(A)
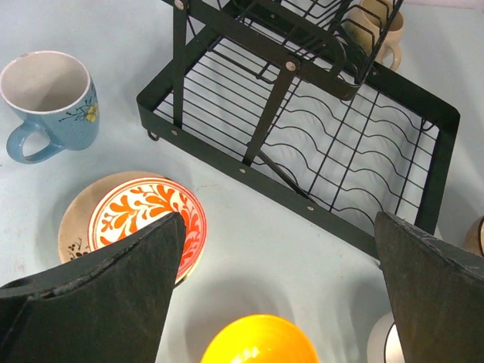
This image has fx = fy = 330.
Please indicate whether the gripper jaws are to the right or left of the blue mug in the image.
right

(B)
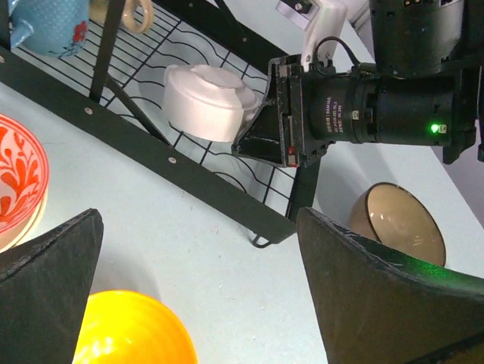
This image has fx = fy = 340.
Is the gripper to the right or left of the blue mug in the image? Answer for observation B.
right

